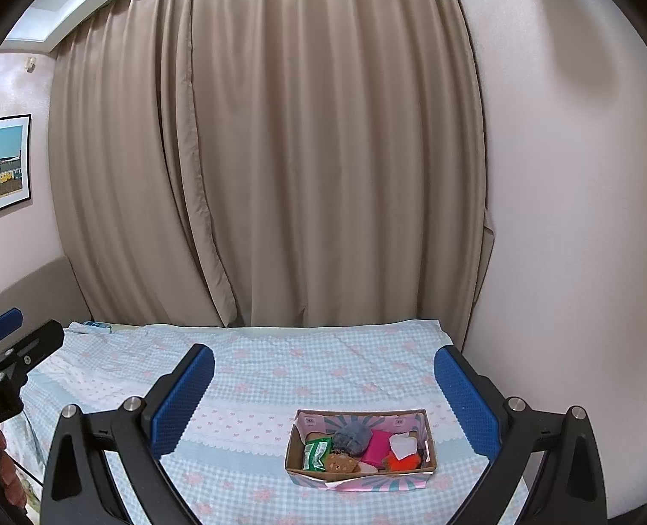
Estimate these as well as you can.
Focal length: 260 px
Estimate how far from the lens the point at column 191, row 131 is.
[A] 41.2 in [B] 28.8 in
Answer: B
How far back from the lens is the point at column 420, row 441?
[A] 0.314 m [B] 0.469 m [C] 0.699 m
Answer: B
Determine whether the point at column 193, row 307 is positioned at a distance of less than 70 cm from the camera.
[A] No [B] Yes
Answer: A
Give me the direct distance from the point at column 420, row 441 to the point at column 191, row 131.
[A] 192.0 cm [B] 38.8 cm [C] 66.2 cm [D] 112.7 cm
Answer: D
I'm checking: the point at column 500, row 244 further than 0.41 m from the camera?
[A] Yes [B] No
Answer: A
